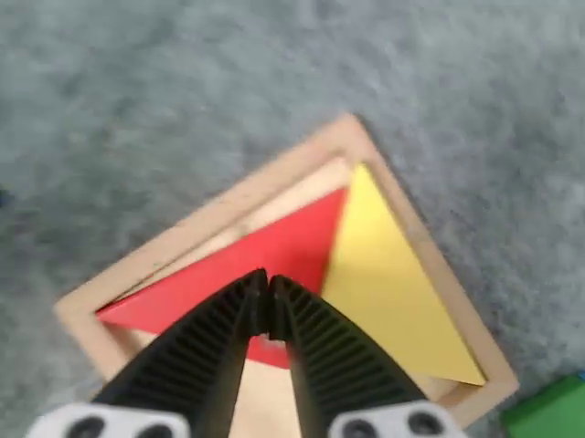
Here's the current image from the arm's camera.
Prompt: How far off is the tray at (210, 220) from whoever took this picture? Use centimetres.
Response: Roughly 14.5 cm.

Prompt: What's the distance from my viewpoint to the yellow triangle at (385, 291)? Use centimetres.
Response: Roughly 15.2 cm.

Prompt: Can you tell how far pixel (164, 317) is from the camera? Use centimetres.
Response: Roughly 14.7 cm.

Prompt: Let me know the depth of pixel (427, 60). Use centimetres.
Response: Roughly 15.7 cm.

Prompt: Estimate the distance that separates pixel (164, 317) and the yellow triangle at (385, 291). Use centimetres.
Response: Roughly 8.0 cm.

